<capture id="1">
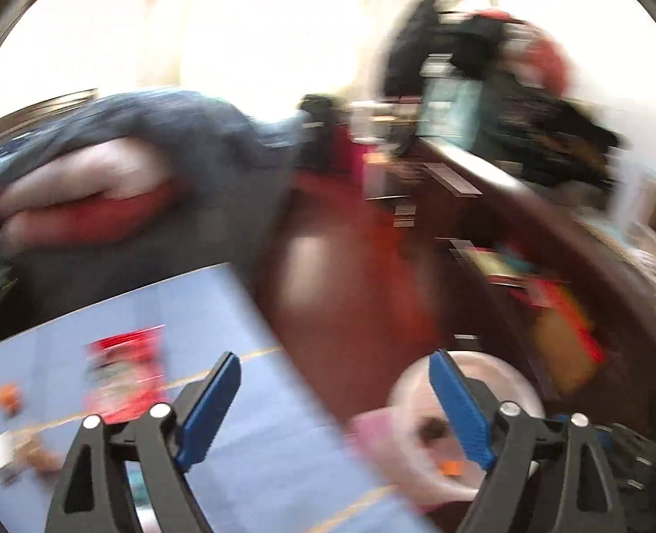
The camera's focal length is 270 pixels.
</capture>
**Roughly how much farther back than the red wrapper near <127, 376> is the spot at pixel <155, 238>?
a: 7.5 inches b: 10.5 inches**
a: 7.5 inches

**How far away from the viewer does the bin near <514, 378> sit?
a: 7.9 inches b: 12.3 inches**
b: 12.3 inches

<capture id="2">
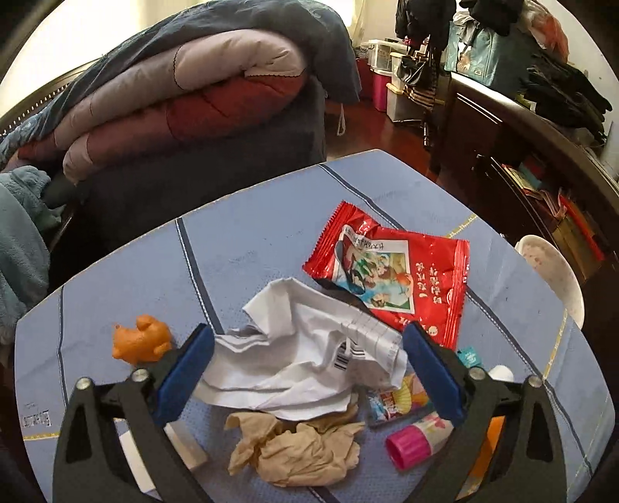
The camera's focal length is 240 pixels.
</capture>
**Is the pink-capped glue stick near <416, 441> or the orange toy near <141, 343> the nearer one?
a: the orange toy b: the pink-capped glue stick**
b: the pink-capped glue stick

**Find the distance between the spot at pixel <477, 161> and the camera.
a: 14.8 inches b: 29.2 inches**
b: 29.2 inches

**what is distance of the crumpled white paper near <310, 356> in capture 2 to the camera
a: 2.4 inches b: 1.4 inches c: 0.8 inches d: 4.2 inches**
d: 4.2 inches

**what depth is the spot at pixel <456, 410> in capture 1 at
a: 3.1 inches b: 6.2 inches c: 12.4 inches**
a: 3.1 inches

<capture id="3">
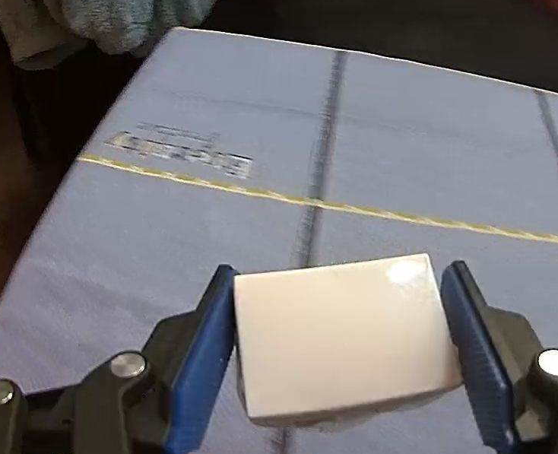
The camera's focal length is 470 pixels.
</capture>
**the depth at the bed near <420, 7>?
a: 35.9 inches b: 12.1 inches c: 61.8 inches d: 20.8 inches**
d: 20.8 inches

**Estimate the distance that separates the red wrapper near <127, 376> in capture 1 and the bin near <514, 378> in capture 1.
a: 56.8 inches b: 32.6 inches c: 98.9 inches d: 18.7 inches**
d: 18.7 inches

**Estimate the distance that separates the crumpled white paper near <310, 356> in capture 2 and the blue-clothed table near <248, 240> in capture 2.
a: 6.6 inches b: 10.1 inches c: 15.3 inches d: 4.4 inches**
d: 4.4 inches

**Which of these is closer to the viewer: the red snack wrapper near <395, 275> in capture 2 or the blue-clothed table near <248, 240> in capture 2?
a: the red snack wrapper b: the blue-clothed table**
a: the red snack wrapper

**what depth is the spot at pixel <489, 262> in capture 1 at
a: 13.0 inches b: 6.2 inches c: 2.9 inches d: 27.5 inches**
d: 27.5 inches

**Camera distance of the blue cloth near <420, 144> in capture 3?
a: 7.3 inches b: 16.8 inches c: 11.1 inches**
c: 11.1 inches

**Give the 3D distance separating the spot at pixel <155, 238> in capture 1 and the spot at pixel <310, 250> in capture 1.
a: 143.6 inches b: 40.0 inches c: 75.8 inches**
b: 40.0 inches

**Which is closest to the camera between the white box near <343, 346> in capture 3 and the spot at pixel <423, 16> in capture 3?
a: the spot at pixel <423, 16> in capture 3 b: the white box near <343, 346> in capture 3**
b: the white box near <343, 346> in capture 3

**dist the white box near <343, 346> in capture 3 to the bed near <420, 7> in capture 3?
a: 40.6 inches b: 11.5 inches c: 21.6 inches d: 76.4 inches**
c: 21.6 inches

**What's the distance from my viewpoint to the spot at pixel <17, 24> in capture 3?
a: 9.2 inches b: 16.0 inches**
b: 16.0 inches

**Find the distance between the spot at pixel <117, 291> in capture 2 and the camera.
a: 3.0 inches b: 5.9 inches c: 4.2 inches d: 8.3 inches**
b: 5.9 inches

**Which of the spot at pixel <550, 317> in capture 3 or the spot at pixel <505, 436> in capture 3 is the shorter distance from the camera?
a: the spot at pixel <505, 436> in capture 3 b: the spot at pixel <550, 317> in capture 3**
a: the spot at pixel <505, 436> in capture 3

